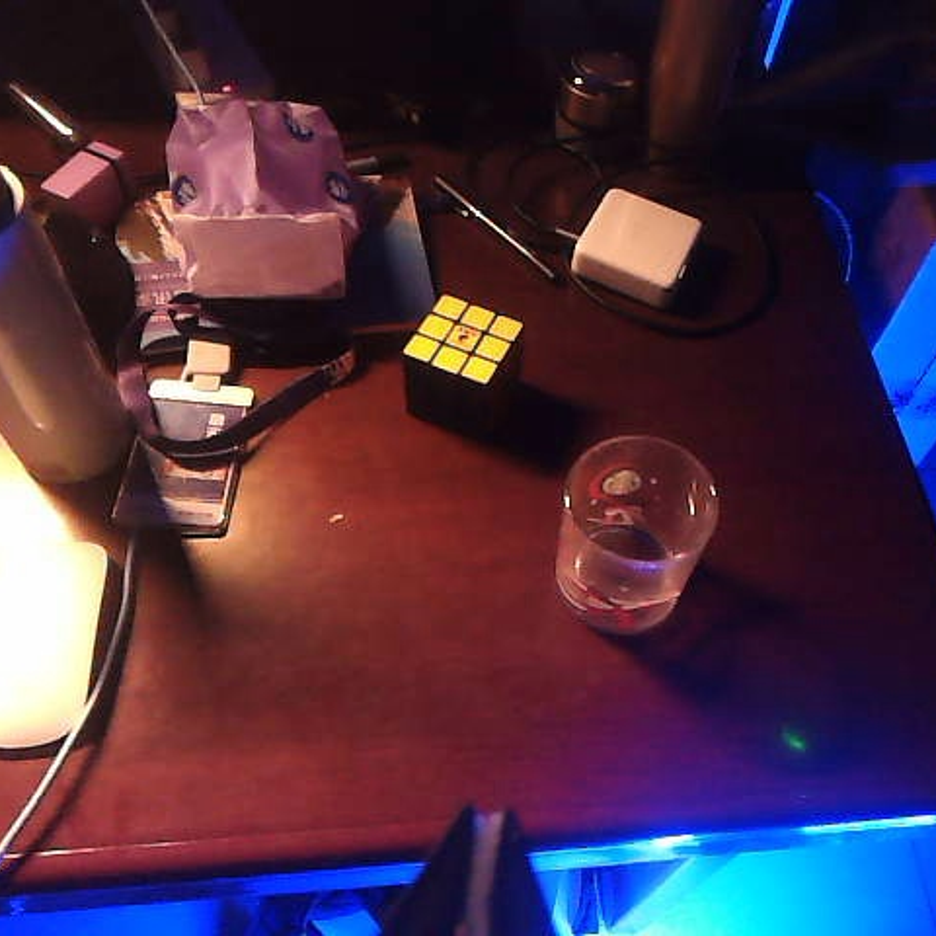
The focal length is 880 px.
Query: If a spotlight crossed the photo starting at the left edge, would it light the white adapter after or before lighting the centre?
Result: after
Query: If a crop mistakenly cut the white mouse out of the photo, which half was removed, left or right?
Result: left
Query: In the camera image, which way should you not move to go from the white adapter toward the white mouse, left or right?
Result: right
